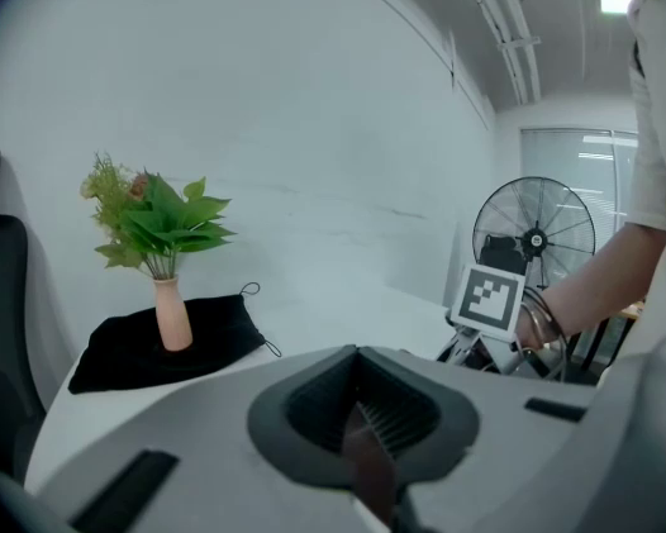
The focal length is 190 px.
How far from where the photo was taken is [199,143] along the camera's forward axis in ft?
1.11

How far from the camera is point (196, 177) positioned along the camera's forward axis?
0.36 meters

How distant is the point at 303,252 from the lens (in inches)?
21.50

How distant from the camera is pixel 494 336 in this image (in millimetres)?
141

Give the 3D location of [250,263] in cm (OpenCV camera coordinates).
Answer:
(-21.0, -0.5, 47.5)

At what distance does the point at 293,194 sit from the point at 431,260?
0.83m

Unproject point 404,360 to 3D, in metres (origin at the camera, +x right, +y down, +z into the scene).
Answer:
(0.034, 0.048, 0.087)

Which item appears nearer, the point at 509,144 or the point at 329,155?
the point at 329,155

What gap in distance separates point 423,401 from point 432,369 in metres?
0.02

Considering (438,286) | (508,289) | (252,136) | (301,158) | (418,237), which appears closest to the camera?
(508,289)

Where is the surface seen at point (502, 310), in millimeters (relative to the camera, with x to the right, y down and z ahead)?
(162, 47, 142)

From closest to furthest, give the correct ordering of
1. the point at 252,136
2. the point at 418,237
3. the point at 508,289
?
the point at 508,289
the point at 252,136
the point at 418,237

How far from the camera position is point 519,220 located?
83.6 centimetres

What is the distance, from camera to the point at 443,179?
89.9 cm

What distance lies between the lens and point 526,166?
132.2 cm

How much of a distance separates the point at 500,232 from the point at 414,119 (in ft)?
2.94

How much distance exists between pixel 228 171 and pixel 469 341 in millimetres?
539

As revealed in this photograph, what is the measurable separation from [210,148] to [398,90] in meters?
0.76

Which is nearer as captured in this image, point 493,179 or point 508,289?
point 508,289

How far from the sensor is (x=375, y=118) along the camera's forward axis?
22.11 inches

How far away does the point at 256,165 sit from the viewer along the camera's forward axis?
42.0cm

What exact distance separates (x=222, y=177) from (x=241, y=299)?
0.29 metres

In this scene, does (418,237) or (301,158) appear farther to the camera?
(418,237)
